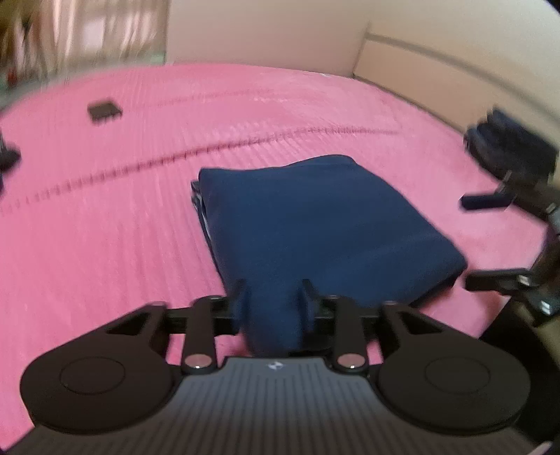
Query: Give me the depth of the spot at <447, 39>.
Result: 33.0 inches
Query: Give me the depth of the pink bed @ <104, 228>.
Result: 9.0 inches
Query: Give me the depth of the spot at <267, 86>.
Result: 30.1 inches
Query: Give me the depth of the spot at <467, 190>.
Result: 17.6 inches
